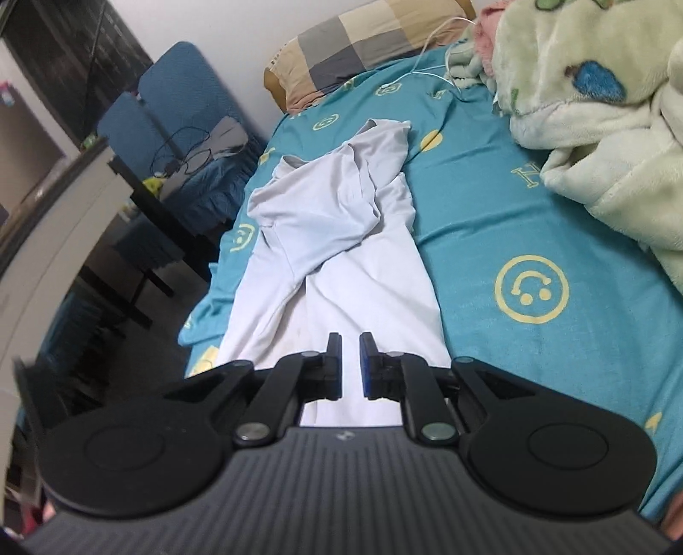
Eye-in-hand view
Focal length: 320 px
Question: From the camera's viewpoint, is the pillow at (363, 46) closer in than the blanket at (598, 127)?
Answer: No

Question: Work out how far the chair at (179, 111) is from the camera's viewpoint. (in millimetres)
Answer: About 1180 millimetres.

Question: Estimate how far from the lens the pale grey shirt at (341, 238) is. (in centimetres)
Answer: The camera is 37.9 centimetres from the pale grey shirt at (341, 238).

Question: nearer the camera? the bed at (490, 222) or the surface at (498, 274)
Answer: The surface at (498, 274), I think.

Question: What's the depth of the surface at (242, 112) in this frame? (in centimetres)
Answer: Roughly 127.7 centimetres.

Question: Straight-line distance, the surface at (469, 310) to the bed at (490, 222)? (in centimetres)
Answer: Roughly 11.4 centimetres.

